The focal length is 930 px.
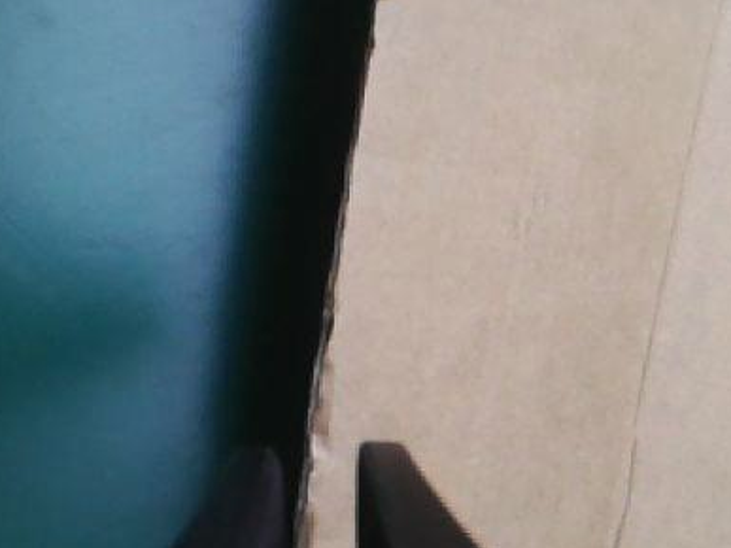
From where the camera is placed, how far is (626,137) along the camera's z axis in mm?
223

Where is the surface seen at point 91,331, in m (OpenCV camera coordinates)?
(-0.051, 0.011, 0.170)

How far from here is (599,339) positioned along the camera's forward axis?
0.754 feet

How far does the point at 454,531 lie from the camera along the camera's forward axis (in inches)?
3.71

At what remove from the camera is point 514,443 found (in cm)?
22.2

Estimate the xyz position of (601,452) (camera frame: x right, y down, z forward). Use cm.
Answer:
(5.8, 4.4, 23.6)

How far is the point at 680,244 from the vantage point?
9.35 inches

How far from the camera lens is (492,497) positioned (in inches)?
8.70

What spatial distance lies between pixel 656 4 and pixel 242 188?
0.11 metres

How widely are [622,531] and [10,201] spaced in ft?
0.56

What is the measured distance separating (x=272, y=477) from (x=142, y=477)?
83 millimetres

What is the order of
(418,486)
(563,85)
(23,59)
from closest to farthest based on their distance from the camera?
1. (418,486)
2. (23,59)
3. (563,85)

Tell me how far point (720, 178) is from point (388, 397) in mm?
105

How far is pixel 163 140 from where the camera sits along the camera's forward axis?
170mm

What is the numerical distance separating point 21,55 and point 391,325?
9.1 centimetres

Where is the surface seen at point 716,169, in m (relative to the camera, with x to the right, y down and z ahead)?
(0.087, -0.026, 0.239)

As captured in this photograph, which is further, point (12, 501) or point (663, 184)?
point (663, 184)

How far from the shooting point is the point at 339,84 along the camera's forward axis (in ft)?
0.60

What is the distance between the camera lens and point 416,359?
20.4 centimetres

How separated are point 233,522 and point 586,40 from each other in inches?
6.08

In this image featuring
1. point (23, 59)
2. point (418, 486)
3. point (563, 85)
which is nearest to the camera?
point (418, 486)

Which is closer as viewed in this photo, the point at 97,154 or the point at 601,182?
the point at 97,154

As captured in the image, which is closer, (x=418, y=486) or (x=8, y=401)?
(x=418, y=486)
